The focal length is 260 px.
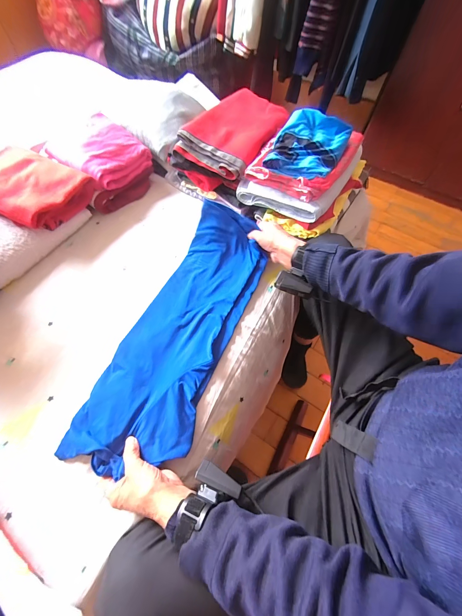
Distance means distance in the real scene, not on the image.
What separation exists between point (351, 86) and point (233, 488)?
1633 millimetres

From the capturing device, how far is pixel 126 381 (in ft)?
1.560

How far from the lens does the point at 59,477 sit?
0.410m

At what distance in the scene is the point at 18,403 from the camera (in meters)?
0.468

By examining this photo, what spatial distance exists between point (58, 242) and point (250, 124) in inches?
22.66

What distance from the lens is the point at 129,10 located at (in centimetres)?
160.9

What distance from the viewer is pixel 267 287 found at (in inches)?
23.57

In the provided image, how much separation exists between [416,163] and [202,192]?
1.212 metres

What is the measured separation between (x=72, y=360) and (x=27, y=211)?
33.5cm

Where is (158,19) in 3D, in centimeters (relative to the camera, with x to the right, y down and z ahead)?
(-42.9, -171.1, 153.3)

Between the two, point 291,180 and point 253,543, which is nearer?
point 253,543

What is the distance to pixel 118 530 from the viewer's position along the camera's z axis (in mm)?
391

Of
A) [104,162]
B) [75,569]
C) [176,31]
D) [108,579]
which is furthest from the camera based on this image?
[176,31]

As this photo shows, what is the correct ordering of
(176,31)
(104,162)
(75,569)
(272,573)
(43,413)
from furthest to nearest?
(176,31) > (104,162) > (43,413) > (75,569) > (272,573)

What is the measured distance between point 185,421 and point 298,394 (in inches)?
20.67

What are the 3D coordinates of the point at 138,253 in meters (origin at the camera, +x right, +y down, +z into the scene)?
(-0.226, -0.133, 0.629)

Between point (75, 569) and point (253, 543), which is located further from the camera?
point (75, 569)

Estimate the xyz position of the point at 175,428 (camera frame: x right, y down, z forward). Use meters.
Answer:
(-0.096, 0.205, 0.441)

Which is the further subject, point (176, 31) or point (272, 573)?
point (176, 31)

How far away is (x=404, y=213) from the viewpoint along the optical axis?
1.330 metres

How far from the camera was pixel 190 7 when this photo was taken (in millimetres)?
1480

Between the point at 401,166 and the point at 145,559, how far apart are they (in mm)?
1747

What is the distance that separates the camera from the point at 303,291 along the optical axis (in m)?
0.470
